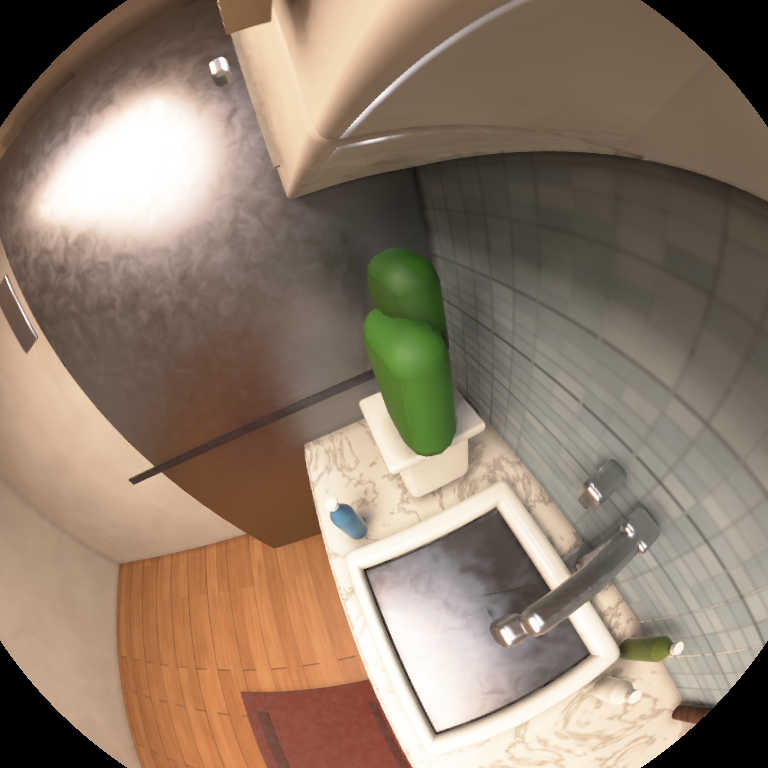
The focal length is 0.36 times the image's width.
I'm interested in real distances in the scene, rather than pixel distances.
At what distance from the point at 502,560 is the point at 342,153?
86.1 centimetres

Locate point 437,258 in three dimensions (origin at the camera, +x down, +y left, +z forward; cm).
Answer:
(-40.4, -17.2, 82.4)

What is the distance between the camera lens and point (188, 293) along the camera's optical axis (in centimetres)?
64.0

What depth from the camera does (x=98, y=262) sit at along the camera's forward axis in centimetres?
44.9

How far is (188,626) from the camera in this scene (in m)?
1.17

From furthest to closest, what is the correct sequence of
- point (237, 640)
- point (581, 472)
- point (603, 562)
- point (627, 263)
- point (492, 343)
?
1. point (237, 640)
2. point (492, 343)
3. point (581, 472)
4. point (603, 562)
5. point (627, 263)

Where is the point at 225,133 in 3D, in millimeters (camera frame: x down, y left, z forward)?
(-646, 409, 424)

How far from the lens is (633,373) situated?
0.32 metres

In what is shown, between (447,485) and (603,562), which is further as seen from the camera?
(447,485)

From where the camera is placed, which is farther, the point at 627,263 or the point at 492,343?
the point at 492,343

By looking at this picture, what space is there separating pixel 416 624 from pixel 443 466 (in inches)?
18.02

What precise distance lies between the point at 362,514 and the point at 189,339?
2.585 ft

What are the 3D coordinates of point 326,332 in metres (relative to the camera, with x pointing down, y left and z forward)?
(-0.167, 0.186, 0.879)

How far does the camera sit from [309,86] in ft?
0.20

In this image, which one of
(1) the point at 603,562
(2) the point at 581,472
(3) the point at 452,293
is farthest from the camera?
(3) the point at 452,293

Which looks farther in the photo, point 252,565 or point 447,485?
point 252,565

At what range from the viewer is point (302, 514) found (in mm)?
1439

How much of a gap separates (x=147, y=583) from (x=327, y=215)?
10.513 ft

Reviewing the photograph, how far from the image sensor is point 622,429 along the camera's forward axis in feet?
1.23

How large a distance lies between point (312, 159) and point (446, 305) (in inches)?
32.86

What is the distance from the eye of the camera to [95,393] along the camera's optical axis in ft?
2.09

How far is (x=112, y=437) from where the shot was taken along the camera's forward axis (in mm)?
963

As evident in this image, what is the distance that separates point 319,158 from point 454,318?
0.83m
